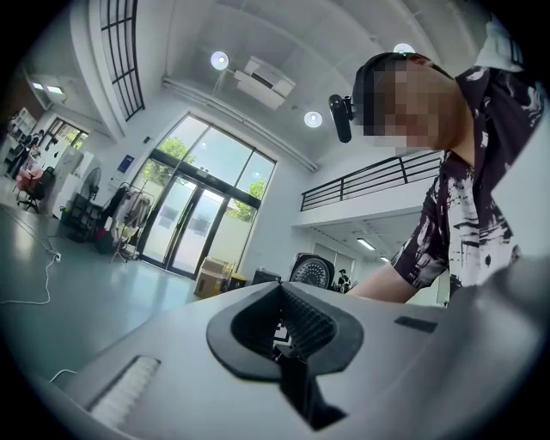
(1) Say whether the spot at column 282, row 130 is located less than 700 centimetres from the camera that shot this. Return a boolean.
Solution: true
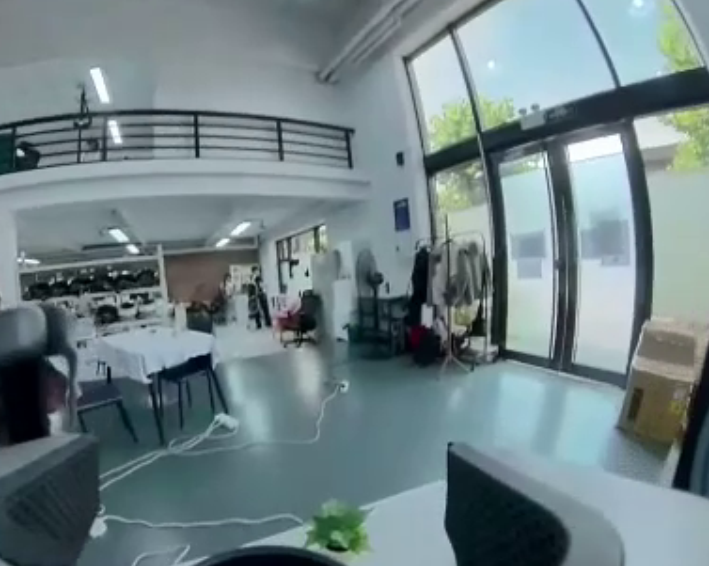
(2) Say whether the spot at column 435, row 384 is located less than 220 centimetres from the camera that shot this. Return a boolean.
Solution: false
